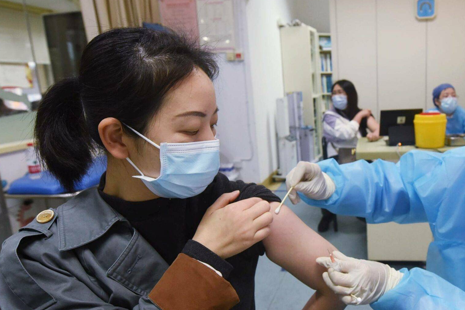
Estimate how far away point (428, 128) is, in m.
2.69
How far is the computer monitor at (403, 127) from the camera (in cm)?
329.8
